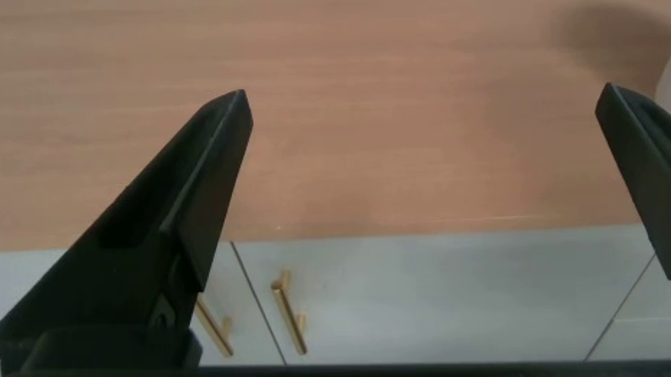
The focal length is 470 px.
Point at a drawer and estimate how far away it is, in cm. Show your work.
Location: (484, 297)
Edge pixels: (262, 308), (625, 292)
Apparent size = sqrt((625 - 262)^2 + (308 - 292)^2) = 363 px
Actual size ≈ 34.3 cm
Distance = focal length * actual size / apparent size = 470 * 34.3 / 363 = 44.4 cm
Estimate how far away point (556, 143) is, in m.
0.41
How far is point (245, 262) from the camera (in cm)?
36.0
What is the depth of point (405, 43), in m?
0.52
